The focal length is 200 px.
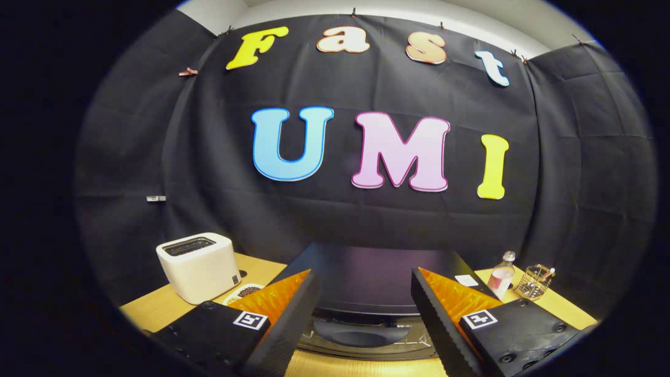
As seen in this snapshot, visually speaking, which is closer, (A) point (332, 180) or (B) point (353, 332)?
(B) point (353, 332)

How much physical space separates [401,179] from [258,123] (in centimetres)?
61.4

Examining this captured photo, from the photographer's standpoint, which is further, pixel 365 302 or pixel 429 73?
pixel 429 73

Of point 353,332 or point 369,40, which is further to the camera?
point 369,40

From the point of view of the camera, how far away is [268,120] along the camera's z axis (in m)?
0.735

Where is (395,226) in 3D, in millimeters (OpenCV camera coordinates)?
(219, 161, 712)

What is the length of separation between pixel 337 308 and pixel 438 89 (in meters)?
0.912

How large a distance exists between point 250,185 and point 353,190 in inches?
15.71

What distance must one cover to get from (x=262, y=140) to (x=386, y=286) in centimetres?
71.1

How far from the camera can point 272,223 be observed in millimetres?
742

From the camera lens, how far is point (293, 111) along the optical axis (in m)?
0.729

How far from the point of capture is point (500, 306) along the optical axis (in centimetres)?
5.2

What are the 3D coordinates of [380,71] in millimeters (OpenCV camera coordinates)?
(168, -560, 695)

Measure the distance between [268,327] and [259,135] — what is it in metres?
0.788

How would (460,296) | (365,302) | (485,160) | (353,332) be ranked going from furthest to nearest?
(485,160), (365,302), (353,332), (460,296)

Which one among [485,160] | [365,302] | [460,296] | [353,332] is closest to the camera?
[460,296]

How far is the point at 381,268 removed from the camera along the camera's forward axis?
31.1 cm

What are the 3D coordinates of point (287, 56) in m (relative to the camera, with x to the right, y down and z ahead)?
(-0.252, -0.694, 0.726)

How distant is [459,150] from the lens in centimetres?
67.8

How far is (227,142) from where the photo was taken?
749 mm

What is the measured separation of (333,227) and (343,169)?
0.793 feet

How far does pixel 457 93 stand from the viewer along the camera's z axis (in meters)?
0.667

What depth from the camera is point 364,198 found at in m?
0.718
